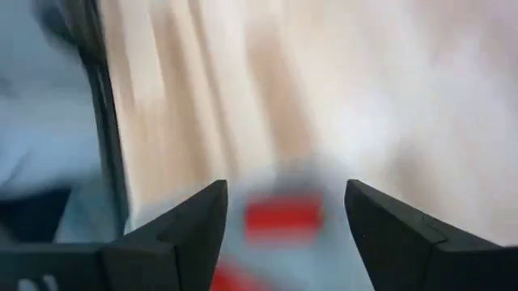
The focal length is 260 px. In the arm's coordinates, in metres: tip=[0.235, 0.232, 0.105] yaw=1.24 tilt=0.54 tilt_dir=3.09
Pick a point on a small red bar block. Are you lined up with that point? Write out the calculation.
Small red bar block: pixel (283, 218)
Going straight down, the gripper lands at: (297, 190)
Offset right in the image ≈ -0.012 m
Offset up in the image ≈ -0.023 m
Image right, in the arm's axes = (cos(yaw), sin(yaw)) = (cos(1.24), sin(1.24)) = (0.325, 0.946)
Image up, in the arm's axes = (-sin(yaw), cos(yaw)) = (-0.946, 0.325)
Move = offset right · image right + offset up · image up = -0.012 · (0.325, 0.946) + (-0.023) · (-0.946, 0.325) = (0.018, -0.019) m
New position = tip + move = (0.235, 0.232) + (0.018, -0.019) = (0.253, 0.213) m
Length of the move = √(0.018² + (-0.019)²) = 0.026 m
Lined up (within 0.02 m)? 0.026 ≥ 0.02, so no
